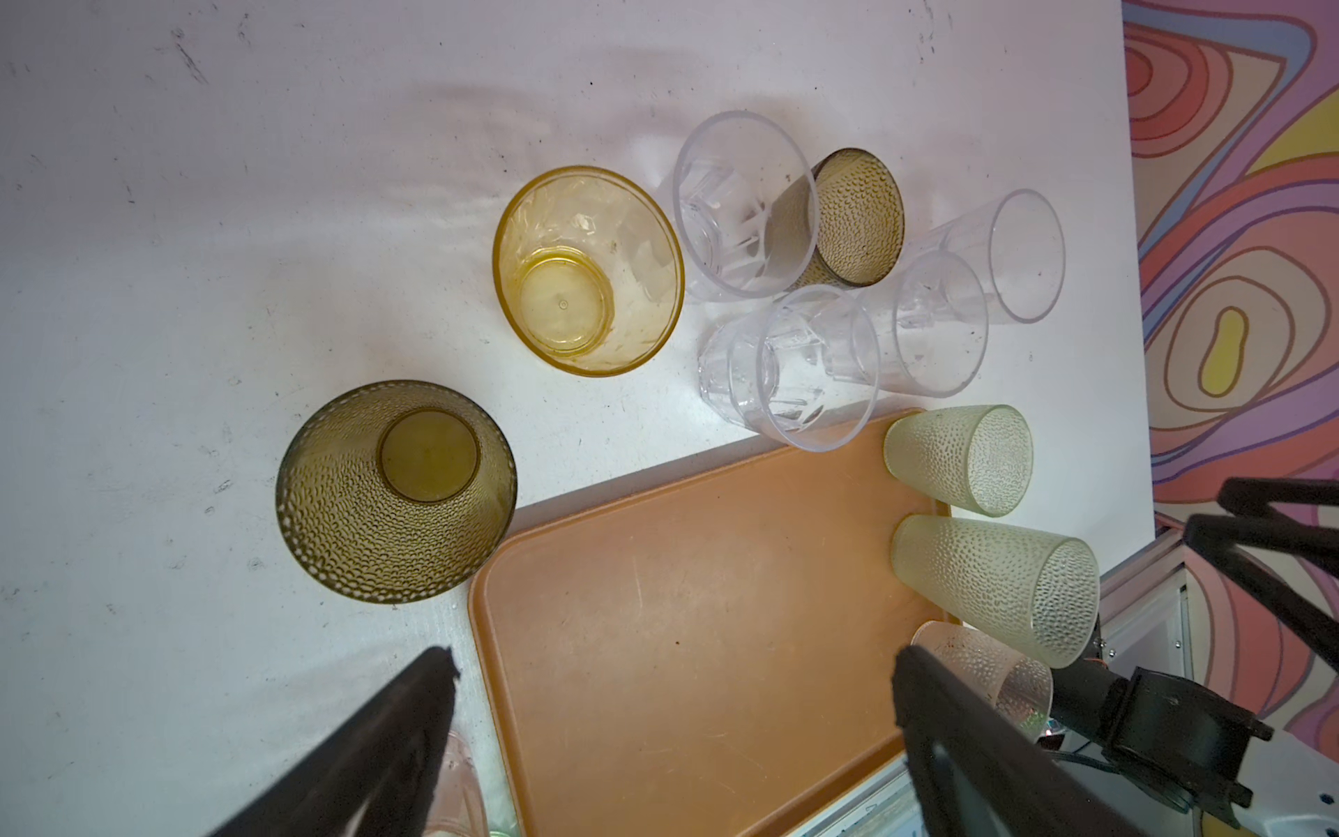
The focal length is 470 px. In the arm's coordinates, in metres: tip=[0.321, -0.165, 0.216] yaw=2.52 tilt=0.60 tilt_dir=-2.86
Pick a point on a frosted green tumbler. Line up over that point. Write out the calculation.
Frosted green tumbler: at (959, 451)
Spot straight below the gripper: (535, 499)
Offset right in the image: about 0.268 m
Offset up in the image: about 0.022 m
Image right, in the arm's axes = (cos(yaw), sin(yaw)) = (cos(2.52), sin(2.52)) = (-0.813, 0.582)
Image up, in the arm's axes = (-sin(yaw), cos(yaw)) = (-0.582, -0.813)
Move = offset right * image right + offset up * image up = 0.268 * (-0.813, 0.582) + 0.022 * (-0.582, -0.813) = (-0.231, 0.138) m
New position = tip + move = (0.321, -0.165) + (-0.231, 0.138) = (0.090, -0.027) m
Distance to move = sqrt((-0.231)^2 + 0.138^2) = 0.269 m
Already lined up (within 0.02 m)? 0.269 >= 0.02, so no
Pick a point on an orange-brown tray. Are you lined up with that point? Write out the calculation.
Orange-brown tray: at (694, 623)
Spot straight below the gripper: (535, 499)
Offset right in the image: about 0.105 m
Offset up in the image: about -0.088 m
Image right, in the arm's axes = (cos(yaw), sin(yaw)) = (cos(2.52), sin(2.52)) = (-0.813, 0.582)
Image up, in the arm's axes = (-sin(yaw), cos(yaw)) = (-0.582, -0.813)
Move = offset right * image right + offset up * image up = 0.105 * (-0.813, 0.582) + (-0.088) * (-0.582, -0.813) = (-0.034, 0.133) m
New position = tip + move = (0.321, -0.165) + (-0.034, 0.133) = (0.287, -0.032) m
Distance to move = sqrt((-0.034)^2 + 0.133^2) = 0.137 m
Lined up (within 0.02 m)? 0.137 >= 0.02, so no
